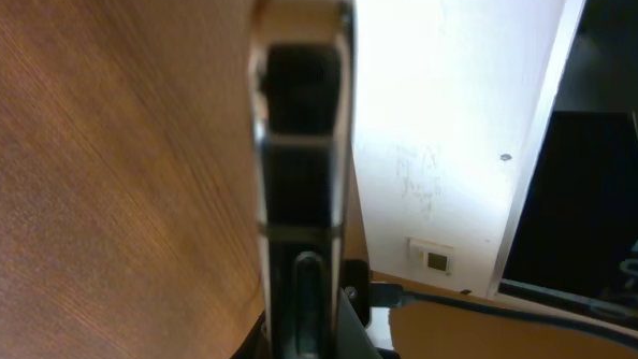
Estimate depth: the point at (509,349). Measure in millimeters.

Depth: 945 mm.

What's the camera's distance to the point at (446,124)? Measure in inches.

Close to 27.5 in.

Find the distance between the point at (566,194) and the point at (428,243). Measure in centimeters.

That's roughly 35.7 cm.

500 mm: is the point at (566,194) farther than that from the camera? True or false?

True

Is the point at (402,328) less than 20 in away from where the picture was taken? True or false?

False

